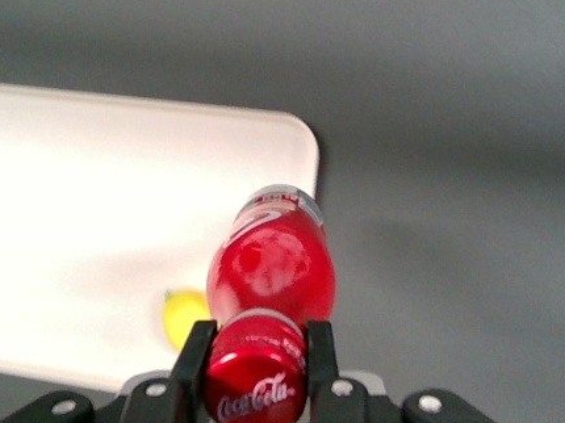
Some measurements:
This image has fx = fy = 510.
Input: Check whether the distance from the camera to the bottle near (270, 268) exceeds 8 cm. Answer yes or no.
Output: Yes.
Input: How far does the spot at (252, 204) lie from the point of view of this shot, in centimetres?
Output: 23.4 cm.
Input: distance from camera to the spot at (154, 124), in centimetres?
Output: 46.8 cm.
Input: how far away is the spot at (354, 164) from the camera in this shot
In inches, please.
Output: 17.7 in.
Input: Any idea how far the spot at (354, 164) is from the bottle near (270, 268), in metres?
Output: 0.288 m.
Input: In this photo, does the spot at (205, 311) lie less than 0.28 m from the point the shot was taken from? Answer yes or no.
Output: No.
